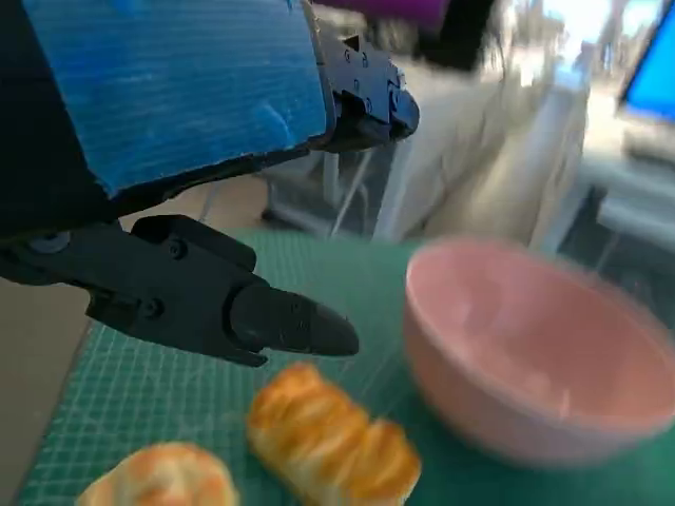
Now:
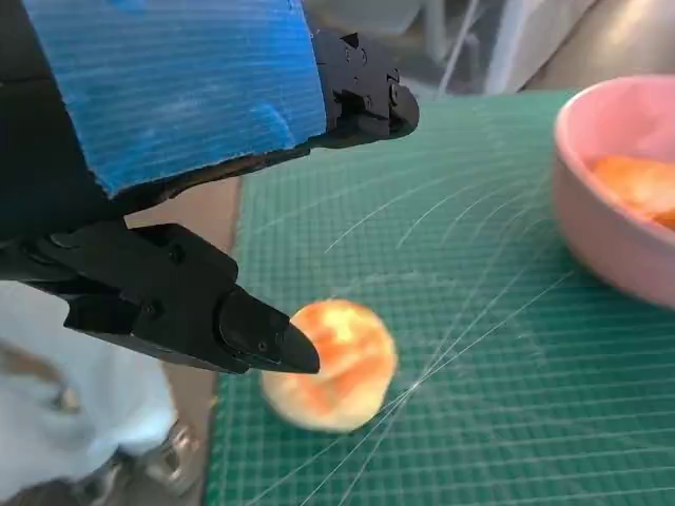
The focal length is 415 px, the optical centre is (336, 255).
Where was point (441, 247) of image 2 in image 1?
hidden
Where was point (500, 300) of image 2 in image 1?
hidden
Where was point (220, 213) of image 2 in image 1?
[66, 330]
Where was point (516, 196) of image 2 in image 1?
[384, 336]
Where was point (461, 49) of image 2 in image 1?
[353, 197]
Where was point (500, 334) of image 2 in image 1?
hidden
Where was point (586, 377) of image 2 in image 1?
out of view
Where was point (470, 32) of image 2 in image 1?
[363, 184]
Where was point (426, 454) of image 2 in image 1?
out of view
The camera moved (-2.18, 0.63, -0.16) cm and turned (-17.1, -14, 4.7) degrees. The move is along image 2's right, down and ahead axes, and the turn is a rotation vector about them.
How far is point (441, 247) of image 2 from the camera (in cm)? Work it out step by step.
Match in image 1: hidden, so can't triangulate
Depth: about 32.8 cm
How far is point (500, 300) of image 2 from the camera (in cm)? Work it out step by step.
Match in image 1: hidden, so can't triangulate
Depth: about 29.4 cm
